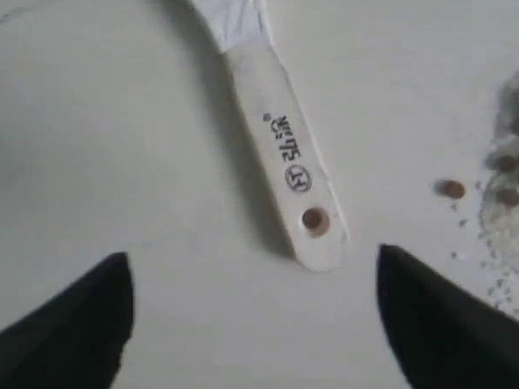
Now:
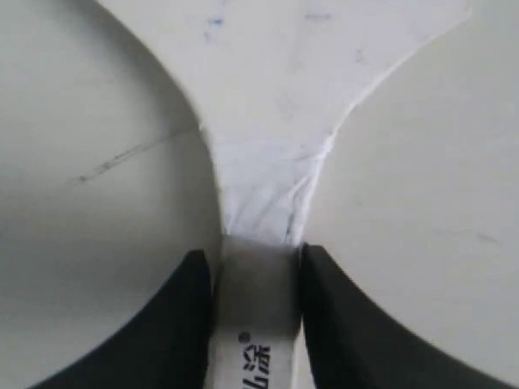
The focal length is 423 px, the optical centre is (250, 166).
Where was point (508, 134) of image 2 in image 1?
[277, 19]
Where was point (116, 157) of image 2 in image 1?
[1, 13]
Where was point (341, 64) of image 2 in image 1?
out of view
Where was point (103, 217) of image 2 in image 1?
out of view
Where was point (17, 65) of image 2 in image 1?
out of view
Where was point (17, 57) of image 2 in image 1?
out of view
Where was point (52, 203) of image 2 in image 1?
out of view
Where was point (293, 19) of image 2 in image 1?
out of view
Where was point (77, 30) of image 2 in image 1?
out of view
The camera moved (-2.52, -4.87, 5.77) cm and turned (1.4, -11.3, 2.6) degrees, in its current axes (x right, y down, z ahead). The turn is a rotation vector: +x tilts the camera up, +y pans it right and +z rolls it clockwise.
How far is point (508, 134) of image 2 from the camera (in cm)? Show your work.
Match in image 1: (277, 19)
Lens distortion: small
With the camera's turn undone = (277, 19) rotated by (-1.4, 11.3, -2.6) degrees = (356, 23)
Disparity in x = 356 - 508 = -152 px
Pixels from centre = 356 - 250 = 106 px
Depth = (focal length · move right - pixels from centre · move ahead) / disparity = (423 · (-2.52) - 106 · 5.77) / (-152) = (-1065.96 - 611.62) / (-152) = -1677.58 / (-152) = 11.0 cm
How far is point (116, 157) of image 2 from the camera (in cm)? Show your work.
Match in image 1: (1, 13)
Lens distortion: small
With the camera's turn undone = (1, 13) rotated by (-1.4, 11.3, -2.6) degrees = (99, 46)
Disparity in y = 46 - 157 = -111 px
Pixels from centre = 46 - 166 = -120 px
Depth = (focal length · move down - pixels from centre · move ahead) / disparity = (423 · (-4.87) - (-120) · 5.77) / (-111) = (-2060.01 - (-692.4)) / (-111) = -1367.61 / (-111) = 12.3 cm
